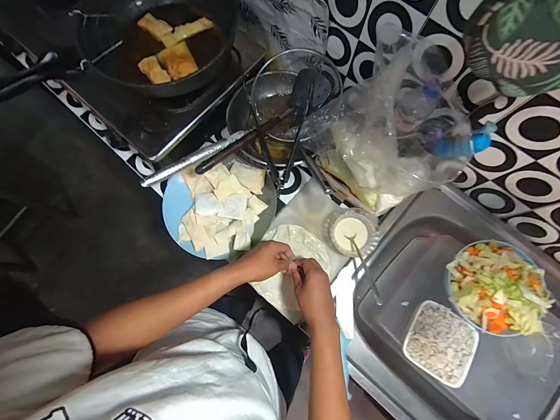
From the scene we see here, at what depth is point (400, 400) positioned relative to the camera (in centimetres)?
51.3

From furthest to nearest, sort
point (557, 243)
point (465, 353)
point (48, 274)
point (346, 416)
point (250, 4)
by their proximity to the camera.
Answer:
point (48, 274) → point (250, 4) → point (557, 243) → point (465, 353) → point (346, 416)

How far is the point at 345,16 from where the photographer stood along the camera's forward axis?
49.2 centimetres

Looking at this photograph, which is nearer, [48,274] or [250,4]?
[250,4]

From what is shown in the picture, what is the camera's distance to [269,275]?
1.512 ft

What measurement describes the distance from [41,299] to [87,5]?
144.5 centimetres

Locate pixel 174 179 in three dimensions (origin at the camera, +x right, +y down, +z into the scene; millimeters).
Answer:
(-259, -74, 604)

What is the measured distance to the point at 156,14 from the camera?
562mm

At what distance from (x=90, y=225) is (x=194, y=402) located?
1642mm

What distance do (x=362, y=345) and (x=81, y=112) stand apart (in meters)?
0.970

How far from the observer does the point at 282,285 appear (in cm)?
57.8

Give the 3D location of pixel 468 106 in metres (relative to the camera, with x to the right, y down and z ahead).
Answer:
(0.342, -0.187, 0.447)

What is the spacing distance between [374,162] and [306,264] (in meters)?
0.235

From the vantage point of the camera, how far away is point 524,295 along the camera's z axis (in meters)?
0.440

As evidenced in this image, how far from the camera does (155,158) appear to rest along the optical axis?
0.542 m

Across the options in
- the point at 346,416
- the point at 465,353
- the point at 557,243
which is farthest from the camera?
the point at 557,243

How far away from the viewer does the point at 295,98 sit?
63.5cm

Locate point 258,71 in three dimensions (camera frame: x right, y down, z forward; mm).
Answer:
(-52, -341, 608)

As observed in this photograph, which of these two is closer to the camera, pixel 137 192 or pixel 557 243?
pixel 557 243

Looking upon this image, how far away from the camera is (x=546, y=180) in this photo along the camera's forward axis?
18.11 inches

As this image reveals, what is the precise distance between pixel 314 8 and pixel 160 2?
35.8 centimetres

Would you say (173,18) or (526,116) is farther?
(173,18)

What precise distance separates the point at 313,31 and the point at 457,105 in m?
0.351
